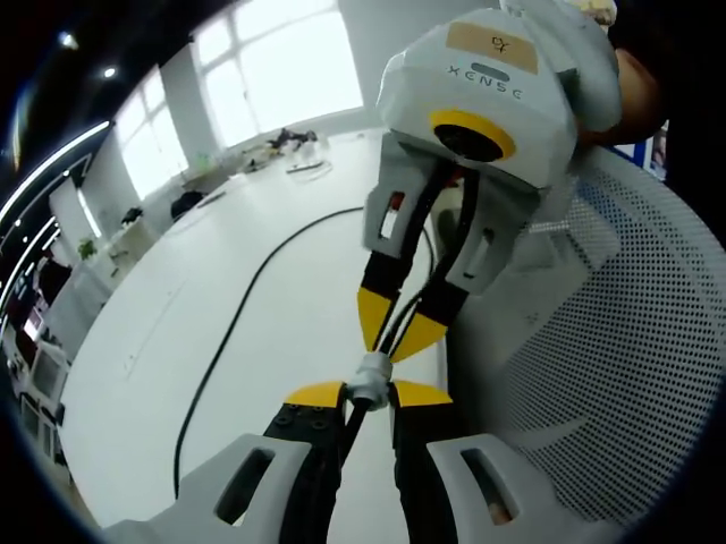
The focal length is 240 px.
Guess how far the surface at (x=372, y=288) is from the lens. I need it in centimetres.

13cm

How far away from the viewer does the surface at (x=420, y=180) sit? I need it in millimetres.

109mm

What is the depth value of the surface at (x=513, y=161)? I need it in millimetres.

61mm

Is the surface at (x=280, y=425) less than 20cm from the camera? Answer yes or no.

yes

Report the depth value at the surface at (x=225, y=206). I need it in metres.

0.84m

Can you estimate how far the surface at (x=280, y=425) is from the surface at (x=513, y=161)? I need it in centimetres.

12cm

